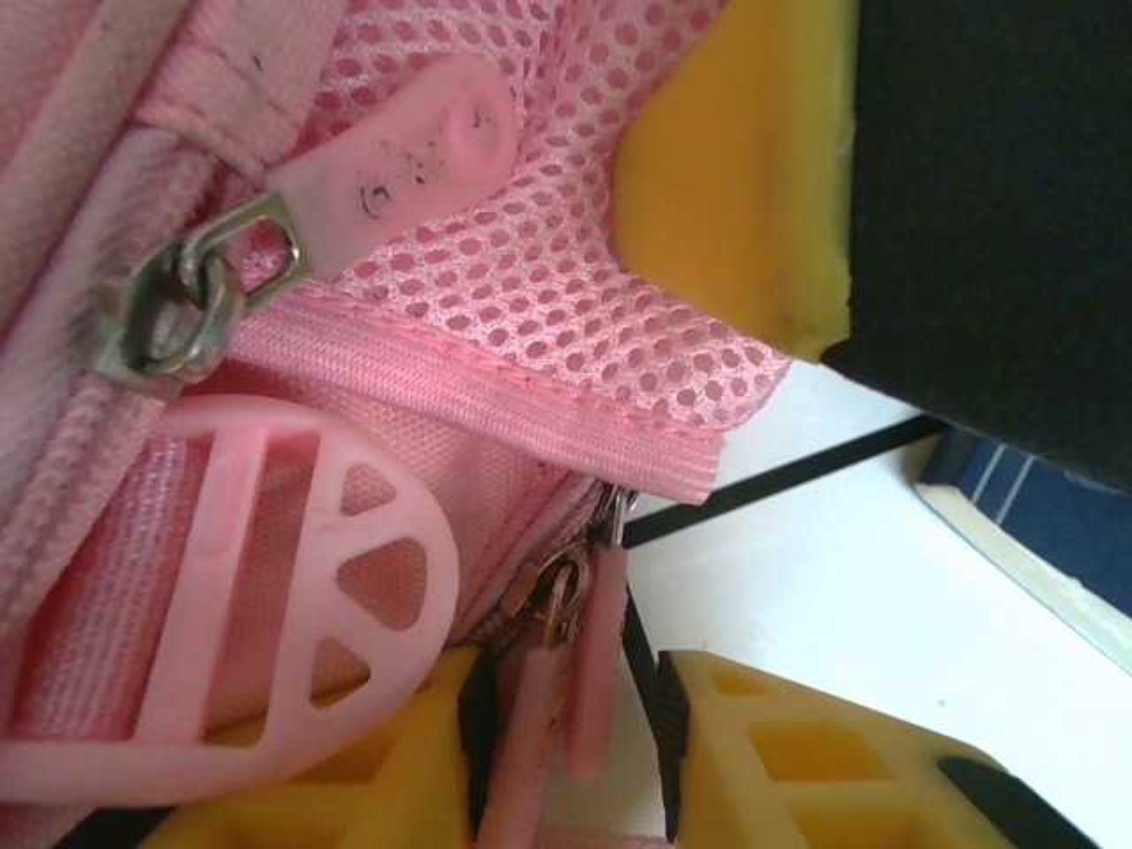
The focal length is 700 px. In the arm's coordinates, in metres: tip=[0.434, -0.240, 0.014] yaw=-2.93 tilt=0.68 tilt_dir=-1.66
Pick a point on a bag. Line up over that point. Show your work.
Bag: pixel (489, 381)
Going straight down, the gripper lands at: (573, 683)
Offset right in the image ≈ -0.015 m
Offset up in the image ≈ 0.036 m
Image right, in the arm's axes = (cos(yaw), sin(yaw)) = (cos(-2.93), sin(-2.93)) = (-0.978, -0.210)
Image up, in the arm's axes = (-sin(yaw), cos(yaw)) = (0.210, -0.978)
Move = offset right · image right + offset up · image up = -0.015 · (-0.978, -0.210) + 0.036 · (0.210, -0.978) = (0.022, -0.032) m
New position = tip + move = (0.434, -0.240) + (0.022, -0.032) = (0.456, -0.272) m
Length of the move = √(0.022² + (-0.032)²) = 0.039 m
Lined up before moving (within 0.02 m)? 0.039 ≥ 0.02, so no
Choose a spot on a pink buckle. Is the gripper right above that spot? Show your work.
Pink buckle: pixel (160, 768)
Going straight down, the gripper lands at: (573, 683)
Offset right in the image ≈ -0.042 m
Offset up in the image ≈ 0.000 m
Image right, in the arm's axes = (cos(yaw), sin(yaw)) = (cos(-2.93), sin(-2.93)) = (-0.978, -0.210)
Image up, in the arm's axes = (-sin(yaw), cos(yaw)) = (0.210, -0.978)
Move = offset right · image right + offset up · image up = -0.042 · (-0.978, -0.210) + 0.000 · (0.210, -0.978) = (0.041, 0.009) m
New position = tip + move = (0.434, -0.240) + (0.041, 0.009) = (0.475, -0.231) m
Length of the move = √(0.041² + 0.009²) = 0.042 m
Lined up (within 0.02 m)? 0.042 ≥ 0.02, so no
